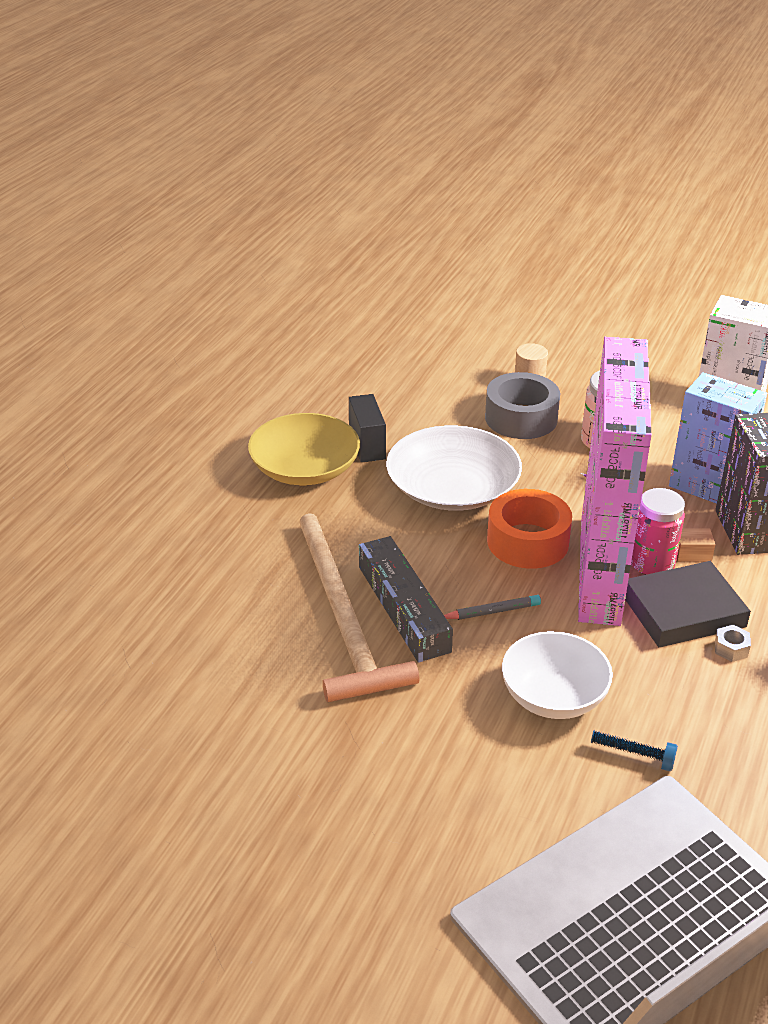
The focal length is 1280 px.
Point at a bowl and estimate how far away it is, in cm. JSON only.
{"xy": [304, 448], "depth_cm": 187.4}
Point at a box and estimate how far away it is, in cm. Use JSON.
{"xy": [737, 343], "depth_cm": 186.4}
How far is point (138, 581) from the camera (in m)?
1.65
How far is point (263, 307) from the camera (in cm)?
221.1
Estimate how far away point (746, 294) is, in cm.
225.2
